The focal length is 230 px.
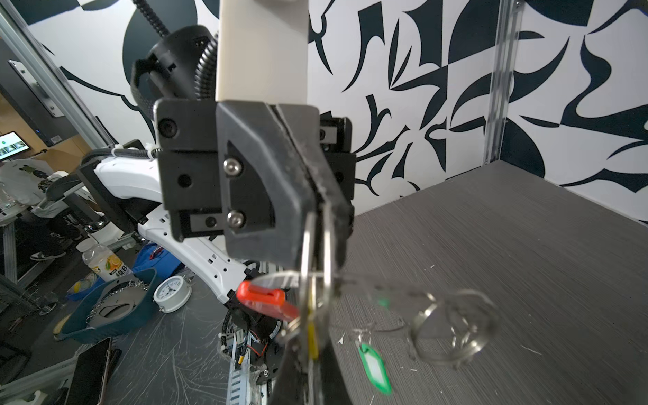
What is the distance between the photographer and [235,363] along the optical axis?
0.45 metres

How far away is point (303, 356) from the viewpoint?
0.243ft

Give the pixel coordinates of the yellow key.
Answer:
(310, 340)

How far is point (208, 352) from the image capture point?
0.49 metres

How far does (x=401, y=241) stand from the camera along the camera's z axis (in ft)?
1.96

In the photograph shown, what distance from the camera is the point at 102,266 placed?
65.3cm

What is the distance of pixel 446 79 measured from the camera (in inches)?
26.08

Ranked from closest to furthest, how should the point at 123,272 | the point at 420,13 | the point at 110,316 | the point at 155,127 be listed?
the point at 155,127 < the point at 420,13 < the point at 110,316 < the point at 123,272

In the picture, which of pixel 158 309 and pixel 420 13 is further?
pixel 158 309

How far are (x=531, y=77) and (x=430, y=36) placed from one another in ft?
0.90

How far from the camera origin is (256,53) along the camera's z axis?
0.10 m

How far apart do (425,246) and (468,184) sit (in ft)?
0.85

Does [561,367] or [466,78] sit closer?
[561,367]

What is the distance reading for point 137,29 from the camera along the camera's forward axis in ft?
1.50

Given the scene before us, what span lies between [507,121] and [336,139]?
0.81m

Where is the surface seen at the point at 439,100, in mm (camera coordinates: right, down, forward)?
(324, -270, 687)

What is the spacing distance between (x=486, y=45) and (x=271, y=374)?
2.902 feet

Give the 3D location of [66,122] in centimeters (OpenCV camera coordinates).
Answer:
(-61.2, -18.0, 51.0)
